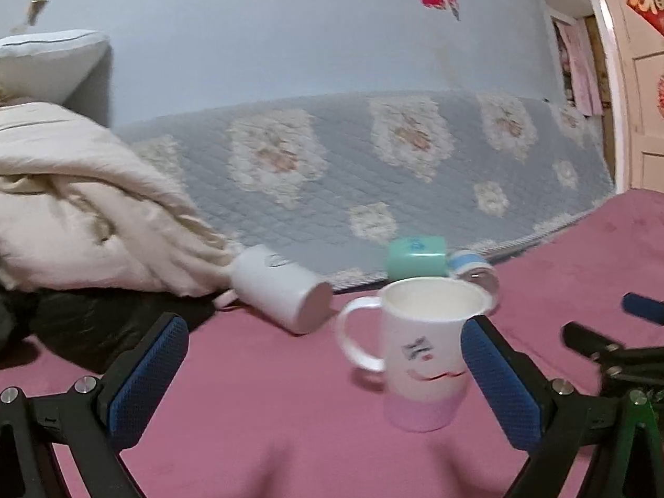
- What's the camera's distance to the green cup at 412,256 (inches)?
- 18.1 inches
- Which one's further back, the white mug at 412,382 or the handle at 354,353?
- The handle
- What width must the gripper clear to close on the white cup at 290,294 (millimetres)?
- 73 millimetres
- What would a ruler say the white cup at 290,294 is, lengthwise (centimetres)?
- 14.1 centimetres
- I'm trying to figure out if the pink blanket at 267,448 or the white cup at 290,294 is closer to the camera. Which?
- The pink blanket
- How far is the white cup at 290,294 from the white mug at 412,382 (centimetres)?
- 19.1 centimetres
